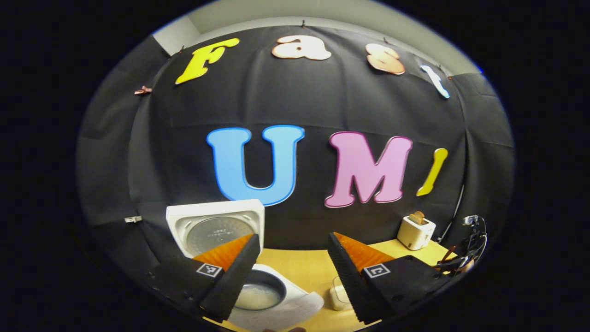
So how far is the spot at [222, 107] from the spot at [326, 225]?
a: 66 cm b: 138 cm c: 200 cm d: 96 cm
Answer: a
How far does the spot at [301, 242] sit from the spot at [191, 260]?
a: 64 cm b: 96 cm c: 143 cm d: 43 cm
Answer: a
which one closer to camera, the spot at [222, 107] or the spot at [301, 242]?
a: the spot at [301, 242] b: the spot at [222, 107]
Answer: b
